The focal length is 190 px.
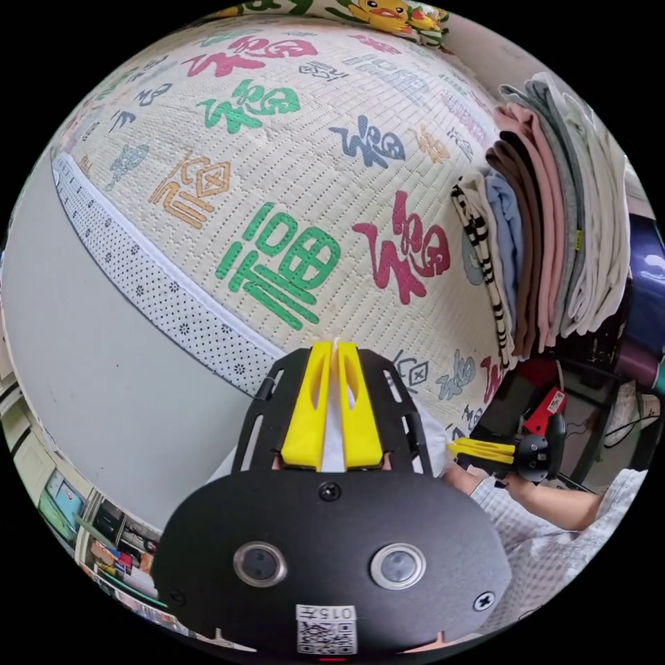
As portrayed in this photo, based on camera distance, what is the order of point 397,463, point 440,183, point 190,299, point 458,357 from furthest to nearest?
point 458,357, point 440,183, point 190,299, point 397,463

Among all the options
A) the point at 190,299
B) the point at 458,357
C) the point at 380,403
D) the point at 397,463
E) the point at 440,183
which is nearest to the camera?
the point at 397,463

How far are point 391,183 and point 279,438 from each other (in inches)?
9.07

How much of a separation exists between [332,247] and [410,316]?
0.108 metres

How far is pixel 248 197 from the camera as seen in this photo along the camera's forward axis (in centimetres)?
12.8

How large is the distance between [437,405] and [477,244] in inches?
9.11

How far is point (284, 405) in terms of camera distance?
0.259ft

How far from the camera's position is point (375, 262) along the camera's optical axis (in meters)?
0.174

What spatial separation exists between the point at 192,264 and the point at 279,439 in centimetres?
15.3

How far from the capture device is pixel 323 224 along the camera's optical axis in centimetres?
15.2

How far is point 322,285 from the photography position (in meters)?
0.166

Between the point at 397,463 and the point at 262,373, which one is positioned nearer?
the point at 397,463

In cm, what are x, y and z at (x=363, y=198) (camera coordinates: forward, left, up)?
(15.4, -2.8, 13.3)

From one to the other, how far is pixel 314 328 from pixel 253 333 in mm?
54

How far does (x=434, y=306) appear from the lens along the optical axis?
0.676 feet

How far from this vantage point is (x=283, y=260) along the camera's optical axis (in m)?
0.152

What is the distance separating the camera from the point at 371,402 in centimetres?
8.0

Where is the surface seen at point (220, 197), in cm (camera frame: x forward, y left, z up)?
(12.1, 9.6, 11.9)

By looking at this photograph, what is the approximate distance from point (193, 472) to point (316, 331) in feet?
0.704

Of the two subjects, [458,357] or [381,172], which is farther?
[458,357]

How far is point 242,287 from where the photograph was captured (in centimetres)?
14.7

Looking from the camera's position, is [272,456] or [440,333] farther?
[440,333]

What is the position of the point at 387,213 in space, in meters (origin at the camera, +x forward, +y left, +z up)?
(0.164, -0.053, 0.124)
